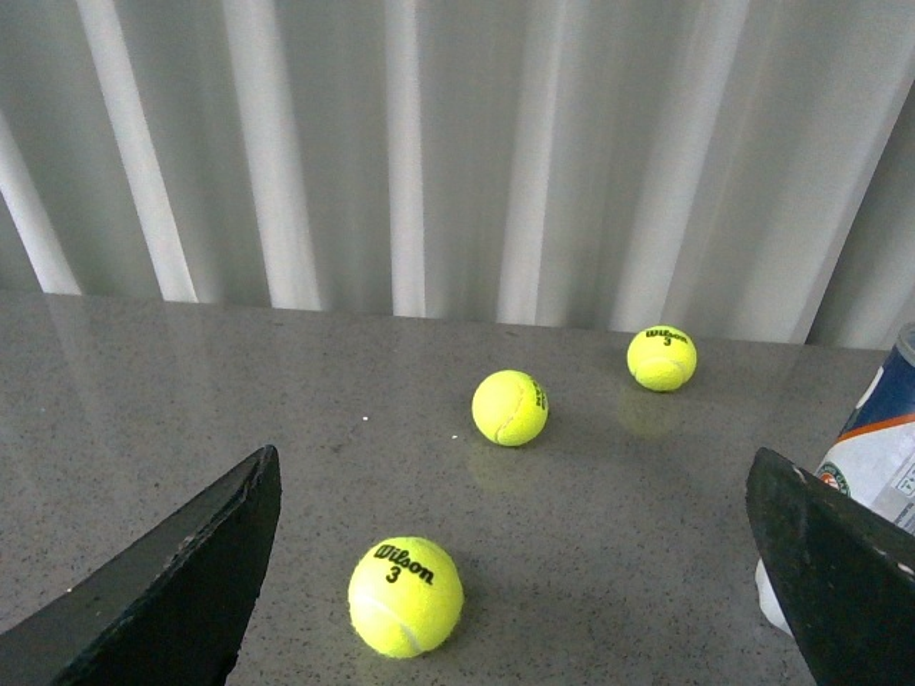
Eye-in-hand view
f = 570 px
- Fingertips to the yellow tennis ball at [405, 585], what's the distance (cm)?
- Approx. 25.4 cm.
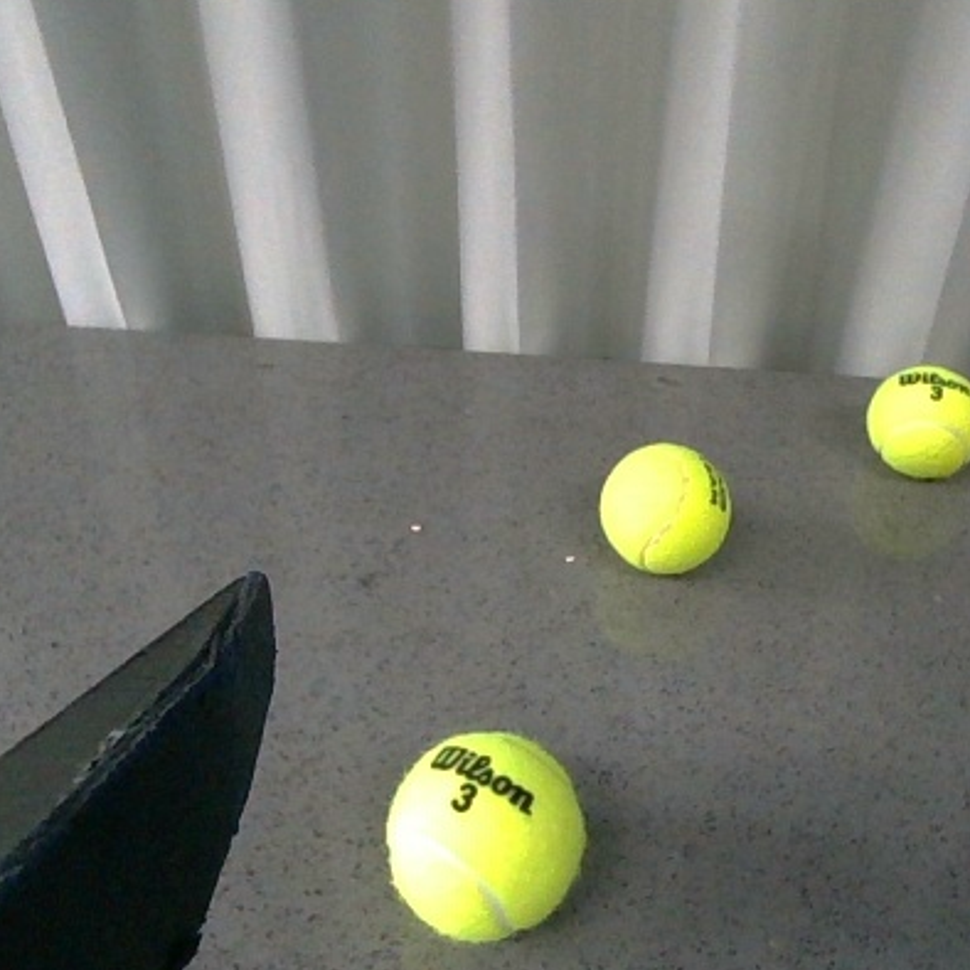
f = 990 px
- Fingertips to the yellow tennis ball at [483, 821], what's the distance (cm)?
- Approx. 25.4 cm.
